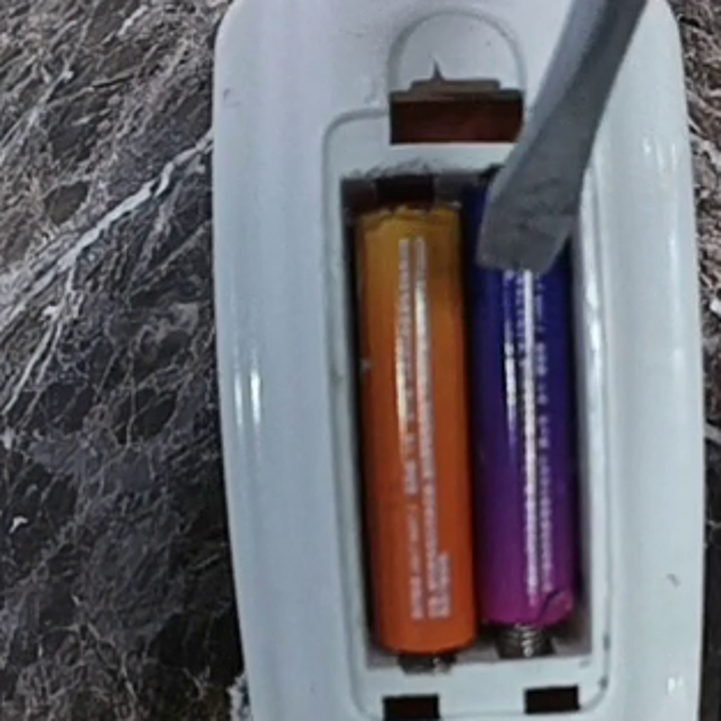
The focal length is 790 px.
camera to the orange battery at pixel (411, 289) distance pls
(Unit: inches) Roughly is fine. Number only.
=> 3
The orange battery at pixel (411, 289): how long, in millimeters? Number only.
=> 41
